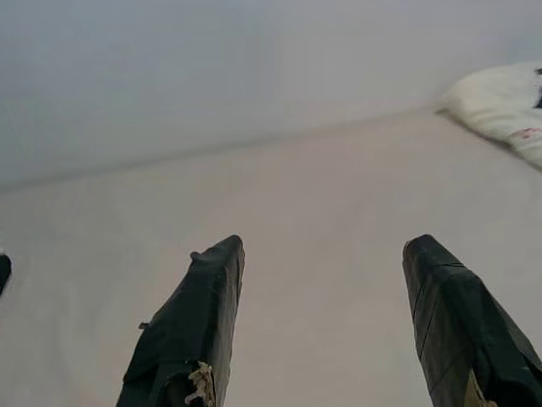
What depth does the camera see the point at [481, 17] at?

0.830 m.

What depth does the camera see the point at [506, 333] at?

0.066 m.

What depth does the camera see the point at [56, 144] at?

0.855 m.

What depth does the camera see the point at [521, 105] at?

0.774 m.

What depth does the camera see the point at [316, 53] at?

0.823 m.

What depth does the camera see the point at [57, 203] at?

0.814 m.

